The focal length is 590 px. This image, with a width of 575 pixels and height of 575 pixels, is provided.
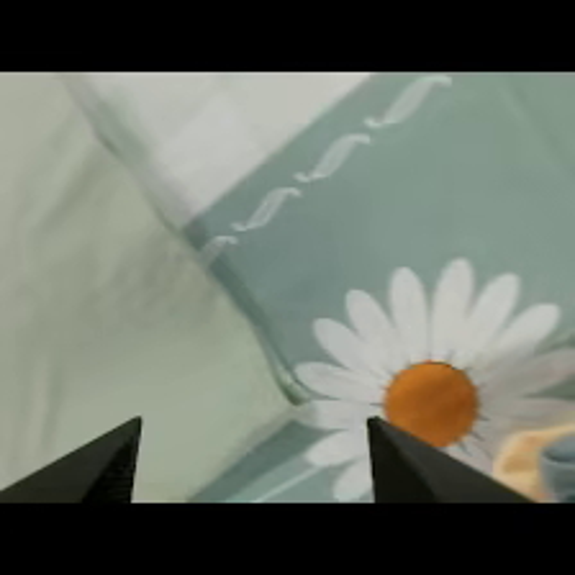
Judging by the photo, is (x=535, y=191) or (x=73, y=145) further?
(x=73, y=145)

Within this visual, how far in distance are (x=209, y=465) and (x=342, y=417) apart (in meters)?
0.074

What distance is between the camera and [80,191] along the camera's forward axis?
0.993ft

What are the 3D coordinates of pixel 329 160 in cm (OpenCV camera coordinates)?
(3.4, -6.8, 25.1)

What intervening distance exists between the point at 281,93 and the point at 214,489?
18.9cm

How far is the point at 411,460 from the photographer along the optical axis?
15.8cm

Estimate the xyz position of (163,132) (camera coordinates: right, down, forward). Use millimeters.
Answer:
(-41, -90, 281)

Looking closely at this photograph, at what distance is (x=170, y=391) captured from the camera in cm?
29.5

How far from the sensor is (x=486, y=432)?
0.796 feet

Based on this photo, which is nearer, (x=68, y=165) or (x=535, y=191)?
(x=535, y=191)

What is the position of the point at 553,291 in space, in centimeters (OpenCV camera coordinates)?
(11.6, -1.1, 22.5)

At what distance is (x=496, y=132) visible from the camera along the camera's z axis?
0.225 metres

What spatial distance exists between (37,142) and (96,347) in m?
0.112

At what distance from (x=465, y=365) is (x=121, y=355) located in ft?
0.548

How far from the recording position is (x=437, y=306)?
0.791ft

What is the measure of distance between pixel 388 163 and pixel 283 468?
0.145m

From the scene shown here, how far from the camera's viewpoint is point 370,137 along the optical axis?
24.4cm

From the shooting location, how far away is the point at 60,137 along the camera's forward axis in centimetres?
30.4

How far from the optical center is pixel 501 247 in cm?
23.0

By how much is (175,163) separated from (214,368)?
0.328 feet
